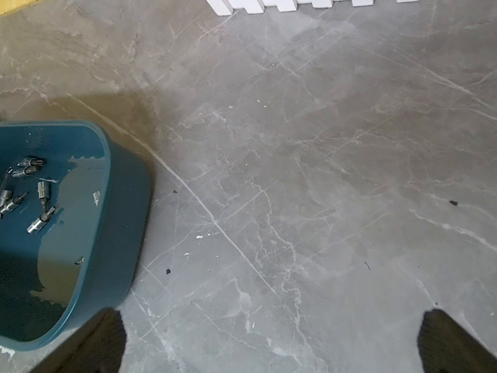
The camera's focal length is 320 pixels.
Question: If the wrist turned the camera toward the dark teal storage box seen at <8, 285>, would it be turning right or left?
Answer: left

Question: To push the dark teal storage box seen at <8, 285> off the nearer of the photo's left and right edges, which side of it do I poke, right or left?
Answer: right

